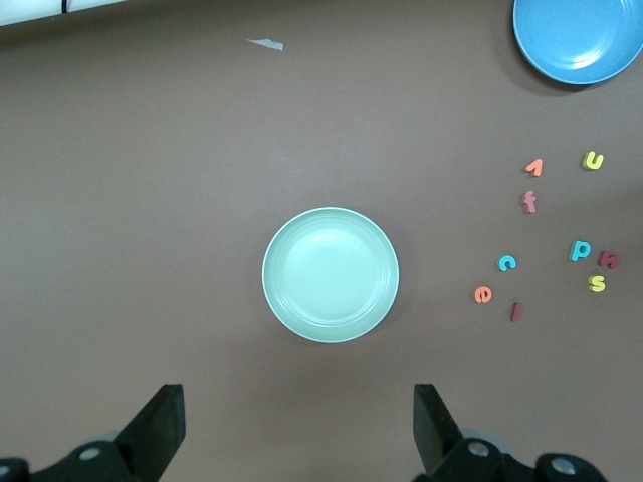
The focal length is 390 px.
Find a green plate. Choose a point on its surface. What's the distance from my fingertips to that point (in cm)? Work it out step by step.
Where the fingertips would meet: pixel (300, 392), depth ~ 16.4 cm
Green plate: pixel (332, 270), depth ~ 58.0 cm
Forward = object depth - fingertip depth = 58.0 - 16.4 = 41.6 cm
Right of the fingertips ~ 2.1 cm
Down from the fingertips ~ -2.5 cm
Total distance = sqrt(forward**2 + right**2 + down**2) = sqrt(41.6**2 + 2.1**2 + (-2.5)**2) = 41.7 cm
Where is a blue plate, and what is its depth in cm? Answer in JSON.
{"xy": [579, 42], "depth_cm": 56.9}
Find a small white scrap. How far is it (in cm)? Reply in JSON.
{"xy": [266, 42], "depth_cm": 57.1}
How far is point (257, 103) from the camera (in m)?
0.57
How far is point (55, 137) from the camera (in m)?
0.57
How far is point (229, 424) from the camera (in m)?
0.59
